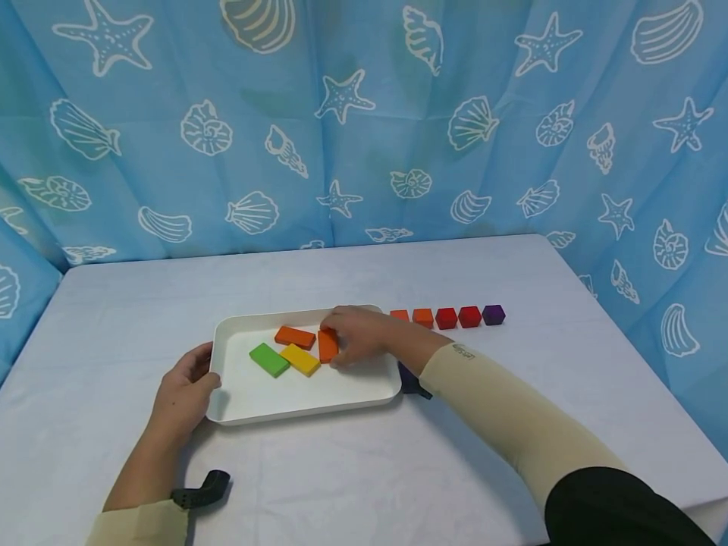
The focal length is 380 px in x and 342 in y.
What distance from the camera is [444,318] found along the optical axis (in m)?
0.657

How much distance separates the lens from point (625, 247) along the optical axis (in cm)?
73.3

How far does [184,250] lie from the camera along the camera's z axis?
763 mm

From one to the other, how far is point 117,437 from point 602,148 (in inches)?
37.69

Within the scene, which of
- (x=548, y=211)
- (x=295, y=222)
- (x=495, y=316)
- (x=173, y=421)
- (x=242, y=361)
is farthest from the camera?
(x=548, y=211)

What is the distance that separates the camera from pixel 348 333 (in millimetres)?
560

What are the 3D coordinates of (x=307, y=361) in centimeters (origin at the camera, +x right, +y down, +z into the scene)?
(-8.8, 15.3, 59.0)

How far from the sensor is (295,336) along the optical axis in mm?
625

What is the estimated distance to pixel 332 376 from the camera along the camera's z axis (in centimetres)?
58.4

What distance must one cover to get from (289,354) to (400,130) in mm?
446

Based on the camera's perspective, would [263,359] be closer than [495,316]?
Yes

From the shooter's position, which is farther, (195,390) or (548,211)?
(548,211)

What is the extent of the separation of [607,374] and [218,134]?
0.766 m

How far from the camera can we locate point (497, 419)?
15.37 inches

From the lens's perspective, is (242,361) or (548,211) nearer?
(242,361)

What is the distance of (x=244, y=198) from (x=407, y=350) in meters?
0.431

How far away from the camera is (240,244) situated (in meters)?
0.784

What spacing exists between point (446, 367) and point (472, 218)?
460 mm

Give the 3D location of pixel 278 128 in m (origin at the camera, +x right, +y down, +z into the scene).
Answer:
(-0.135, -0.254, 0.608)

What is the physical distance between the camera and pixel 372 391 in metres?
0.562

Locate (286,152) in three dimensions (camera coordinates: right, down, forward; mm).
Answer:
(-130, -222, 638)

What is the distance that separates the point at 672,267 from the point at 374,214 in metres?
0.539

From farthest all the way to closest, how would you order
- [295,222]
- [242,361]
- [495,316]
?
[295,222]
[495,316]
[242,361]
